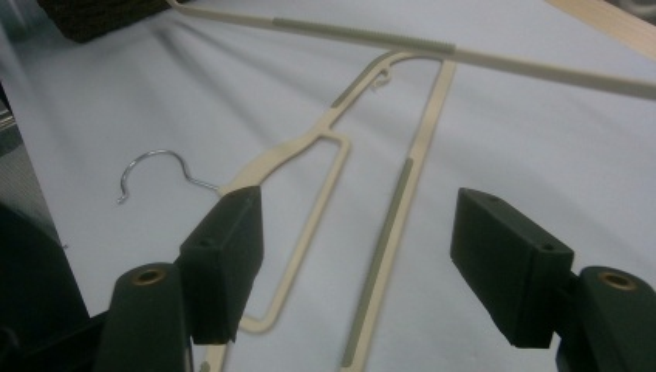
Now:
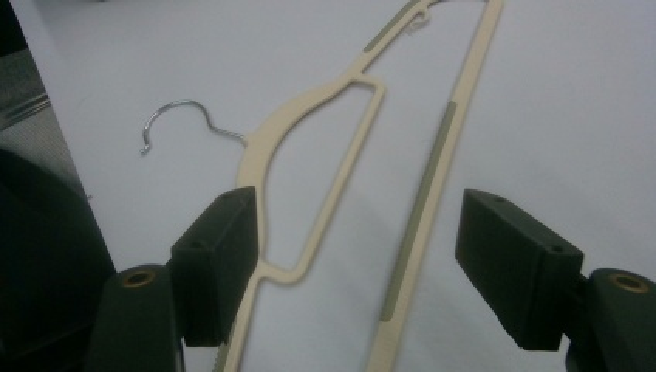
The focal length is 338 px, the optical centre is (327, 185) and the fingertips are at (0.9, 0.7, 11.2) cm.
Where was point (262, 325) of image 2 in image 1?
out of view
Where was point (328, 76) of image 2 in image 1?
[298, 130]
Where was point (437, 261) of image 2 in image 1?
[393, 308]
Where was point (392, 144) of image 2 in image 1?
[355, 197]
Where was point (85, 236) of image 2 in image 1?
[61, 288]
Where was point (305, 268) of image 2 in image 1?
[274, 317]
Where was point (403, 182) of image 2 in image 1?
[364, 233]
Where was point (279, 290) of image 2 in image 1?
[250, 339]
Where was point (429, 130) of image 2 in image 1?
[389, 185]
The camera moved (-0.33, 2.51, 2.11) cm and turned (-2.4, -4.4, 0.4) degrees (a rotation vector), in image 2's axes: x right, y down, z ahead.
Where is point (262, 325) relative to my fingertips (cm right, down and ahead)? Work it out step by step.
Match in image 1: out of view, so can't triangulate
Estimated depth ≈ 17.4 cm
Right of the camera = (x - centre x) * depth / focal length = (262 - 327) * 17.4 / 338 = -3.3 cm
Down from the camera = (y - centre y) * depth / focal length = (325 - 185) * 17.4 / 338 = 7.2 cm
From the fingertips = (right, down, depth) - fingertips = (-3.3, 7.2, 17.4) - (0.9, 0.7, 11.2) = (-4.2, 6.5, 6.2) cm
If I closed now, would that point be between the fingertips? no
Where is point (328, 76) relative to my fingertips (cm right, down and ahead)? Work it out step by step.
Match in image 1: (298, 130)
Lens distortion: small
Without the rotation = (298, 130) rotated by (2.4, 4.4, -0.4) degrees = (323, 116)
Parallax in y = 116 - 76 = 40 px
Pixels from centre = 116 - 185 = -69 px
Depth = (focal length * move down - pixels from centre * move ahead) / parallax = (338 * 2.51 - (-69) * 2.11) / 40 = (848.38 - (-145.59)) / 40 = 993.97 / 40 = 24.8 cm
Right of the camera = (x - centre x) * depth / focal length = (328 - 327) * 24.8 / 338 = 0.1 cm
Down from the camera = (y - centre y) * depth / focal length = (76 - 185) * 24.8 / 338 = -8.0 cm
From the fingertips = (right, down, depth) - fingertips = (0.1, -8.0, 24.8) - (0.9, 0.7, 11.2) = (-0.8, -8.7, 13.6) cm
If I closed now, would that point be between the fingertips? no
